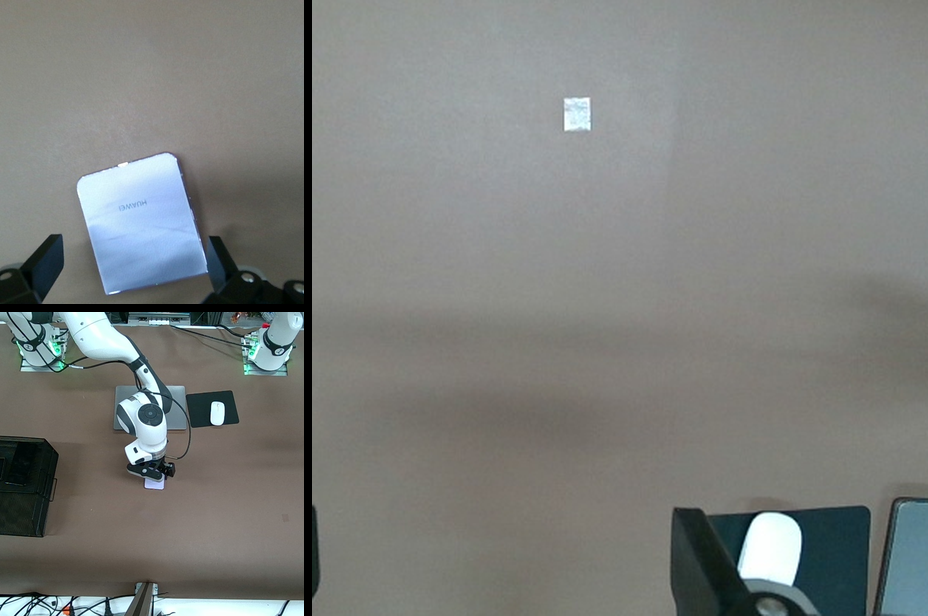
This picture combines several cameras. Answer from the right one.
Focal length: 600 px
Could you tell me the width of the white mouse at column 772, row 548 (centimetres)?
My estimate is 5.9 centimetres.
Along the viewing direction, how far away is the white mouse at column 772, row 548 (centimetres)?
Close to 61.2 centimetres.
